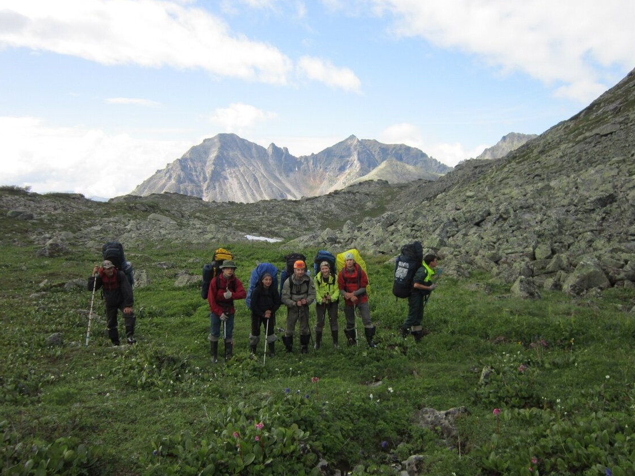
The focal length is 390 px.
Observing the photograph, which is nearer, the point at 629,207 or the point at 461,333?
the point at 461,333

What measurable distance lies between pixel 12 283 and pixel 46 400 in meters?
13.8

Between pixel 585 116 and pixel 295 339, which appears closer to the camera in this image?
pixel 295 339

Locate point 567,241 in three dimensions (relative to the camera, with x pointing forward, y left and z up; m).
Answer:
(19.74, -12.60, -0.19)

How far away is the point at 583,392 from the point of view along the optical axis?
7776mm

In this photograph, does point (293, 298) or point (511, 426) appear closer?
point (511, 426)

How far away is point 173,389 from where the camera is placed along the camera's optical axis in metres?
8.59

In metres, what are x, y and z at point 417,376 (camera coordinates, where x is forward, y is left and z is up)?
(9.73, -2.49, -3.47)

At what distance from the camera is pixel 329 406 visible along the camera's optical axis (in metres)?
7.27

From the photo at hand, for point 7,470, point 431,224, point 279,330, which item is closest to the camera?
point 7,470

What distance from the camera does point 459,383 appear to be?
9.04m

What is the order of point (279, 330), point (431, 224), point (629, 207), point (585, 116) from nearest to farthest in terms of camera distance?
point (279, 330), point (629, 207), point (431, 224), point (585, 116)

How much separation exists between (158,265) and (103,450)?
72.5 ft

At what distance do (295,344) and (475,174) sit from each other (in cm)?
6922

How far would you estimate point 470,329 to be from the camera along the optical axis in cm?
1273

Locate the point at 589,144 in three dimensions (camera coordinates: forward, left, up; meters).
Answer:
(39.06, -27.21, 9.33)

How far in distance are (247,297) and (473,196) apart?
34.3 meters

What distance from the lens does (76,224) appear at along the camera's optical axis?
41577mm

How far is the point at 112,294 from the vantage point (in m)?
12.0

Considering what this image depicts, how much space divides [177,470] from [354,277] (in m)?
7.45

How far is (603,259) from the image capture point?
16.2 metres

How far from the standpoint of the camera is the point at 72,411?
6.76 m

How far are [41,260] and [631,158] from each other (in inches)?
1634
